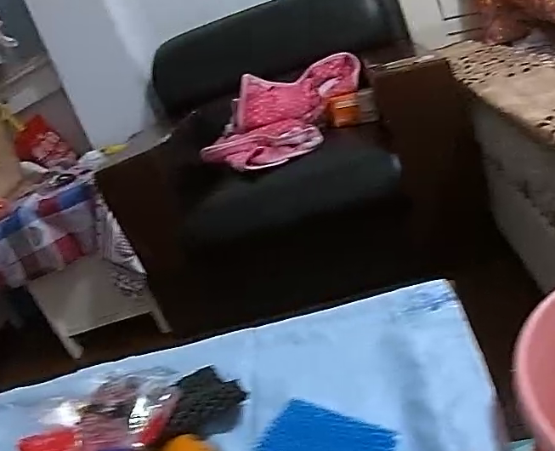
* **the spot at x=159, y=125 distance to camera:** 166.2 cm
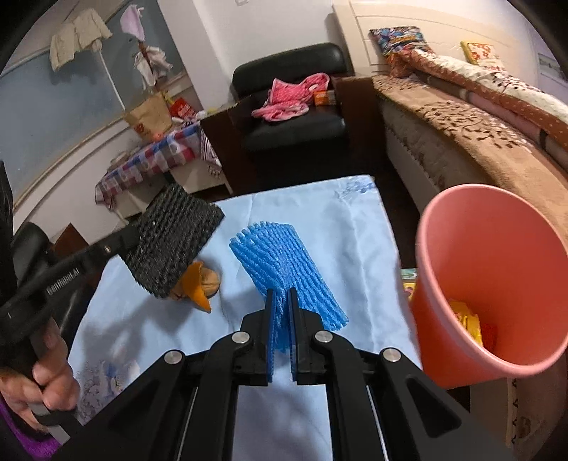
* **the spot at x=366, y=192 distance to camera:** 26.4 cm
